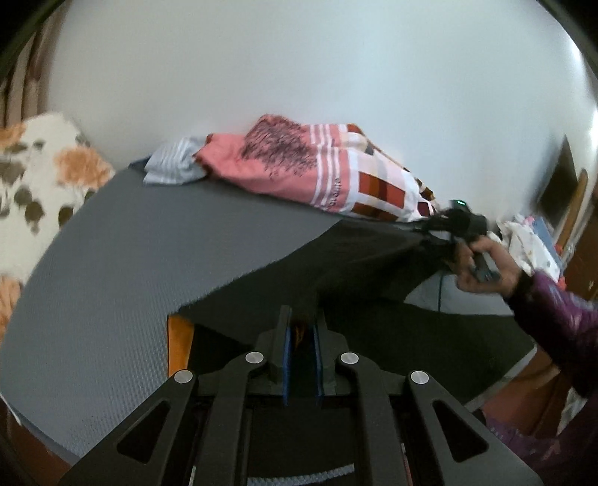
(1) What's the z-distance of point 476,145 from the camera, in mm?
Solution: Somewhere near 645 mm.
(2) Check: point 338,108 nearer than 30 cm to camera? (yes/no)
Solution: no
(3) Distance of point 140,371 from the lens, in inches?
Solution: About 6.8 in from the camera.
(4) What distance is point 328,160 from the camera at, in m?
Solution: I'd say 0.475 m.
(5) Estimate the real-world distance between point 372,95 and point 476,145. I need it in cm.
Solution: Somewhere around 52.0 cm.
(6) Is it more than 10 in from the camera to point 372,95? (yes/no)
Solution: yes
